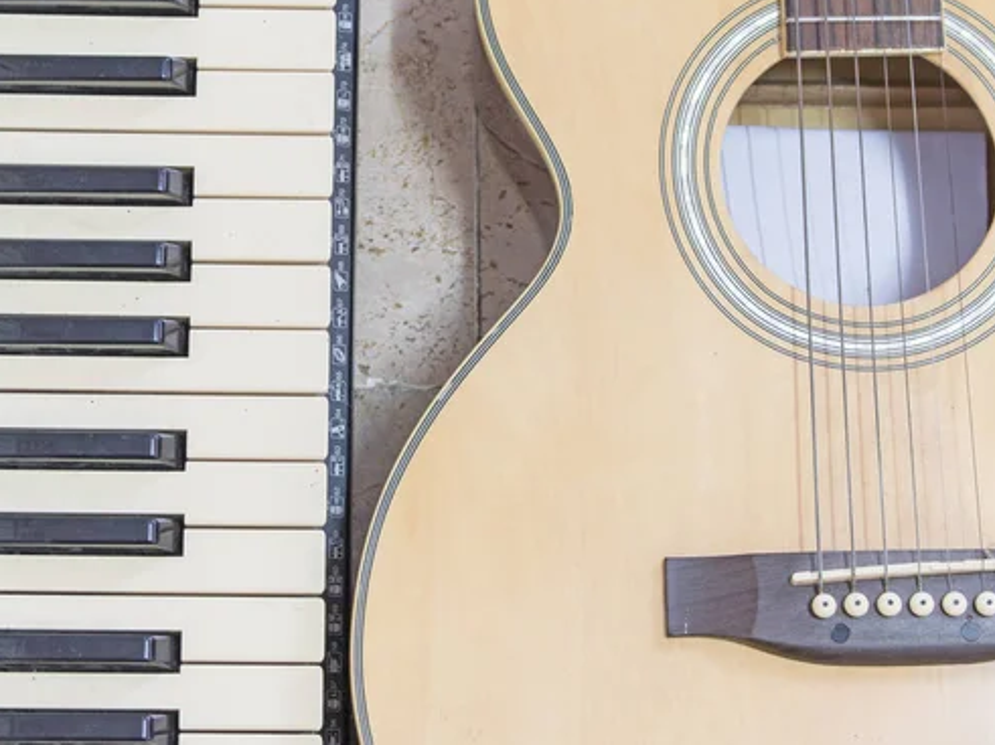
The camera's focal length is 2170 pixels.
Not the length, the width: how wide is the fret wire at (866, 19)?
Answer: 0.2 centimeters
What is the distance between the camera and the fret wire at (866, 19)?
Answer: 76.0 centimeters
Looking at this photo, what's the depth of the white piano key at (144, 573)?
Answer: 74.9 centimeters
